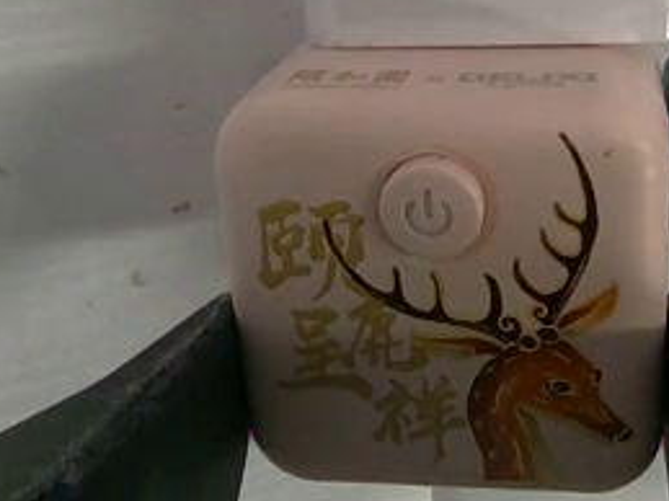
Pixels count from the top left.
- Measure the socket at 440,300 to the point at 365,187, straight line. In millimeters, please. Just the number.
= 17
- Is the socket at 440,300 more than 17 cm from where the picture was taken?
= No
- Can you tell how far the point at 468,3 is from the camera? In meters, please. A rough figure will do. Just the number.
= 0.13
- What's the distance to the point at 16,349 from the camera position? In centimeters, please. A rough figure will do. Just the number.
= 20
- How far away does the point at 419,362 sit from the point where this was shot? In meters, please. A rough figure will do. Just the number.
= 0.13
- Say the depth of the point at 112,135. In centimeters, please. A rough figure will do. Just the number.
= 19
